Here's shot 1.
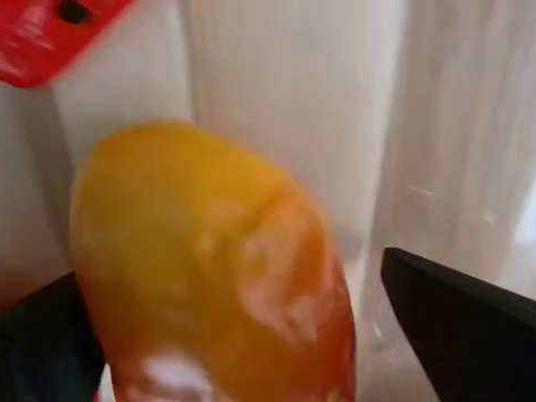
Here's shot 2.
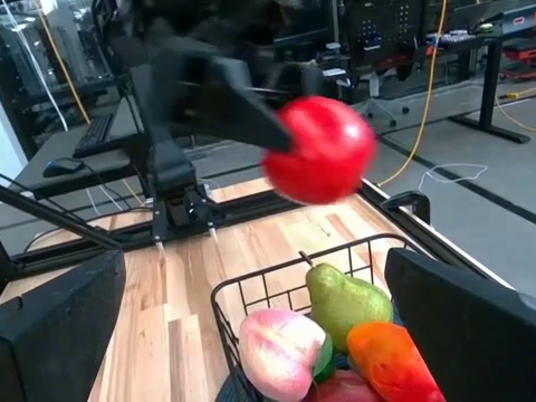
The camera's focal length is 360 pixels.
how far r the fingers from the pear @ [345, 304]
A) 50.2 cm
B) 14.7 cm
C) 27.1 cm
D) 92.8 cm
C
